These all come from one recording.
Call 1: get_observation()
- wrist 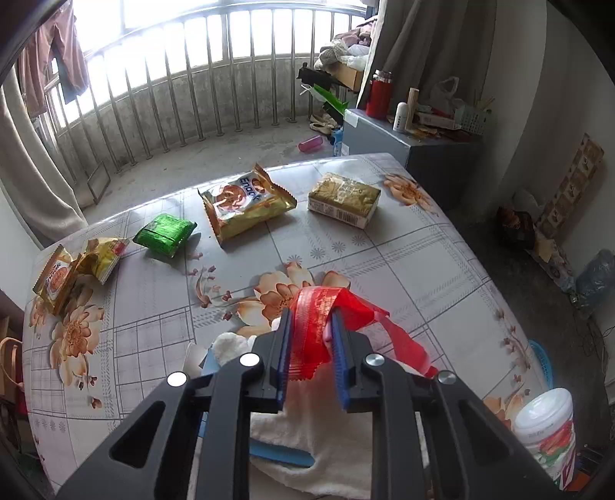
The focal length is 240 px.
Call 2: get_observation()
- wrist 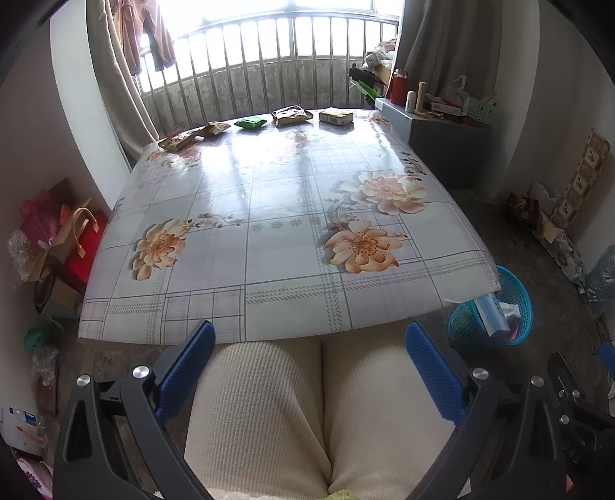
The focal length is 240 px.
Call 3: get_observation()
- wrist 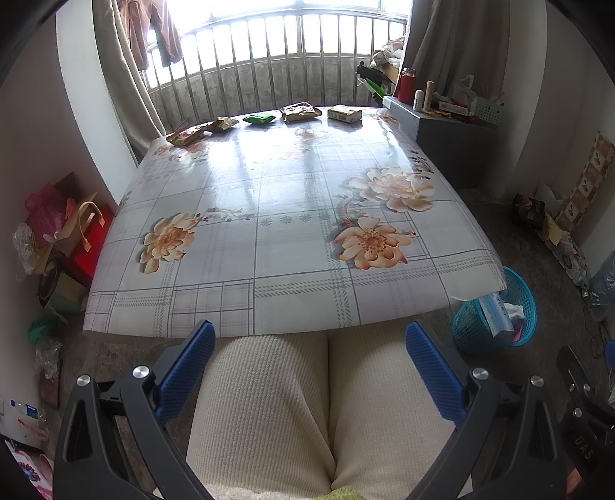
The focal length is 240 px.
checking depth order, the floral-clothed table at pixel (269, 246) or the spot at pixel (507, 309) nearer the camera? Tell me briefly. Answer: Going with the floral-clothed table at pixel (269, 246).
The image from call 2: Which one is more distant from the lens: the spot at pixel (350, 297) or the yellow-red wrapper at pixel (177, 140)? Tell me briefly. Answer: the yellow-red wrapper at pixel (177, 140)
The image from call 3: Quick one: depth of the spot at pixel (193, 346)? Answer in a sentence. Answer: The depth is 8.4 centimetres.
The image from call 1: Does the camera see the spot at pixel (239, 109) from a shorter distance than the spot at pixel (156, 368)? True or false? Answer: false
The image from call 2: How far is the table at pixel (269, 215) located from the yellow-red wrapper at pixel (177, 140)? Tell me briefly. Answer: Around 44.7 centimetres, point to point.
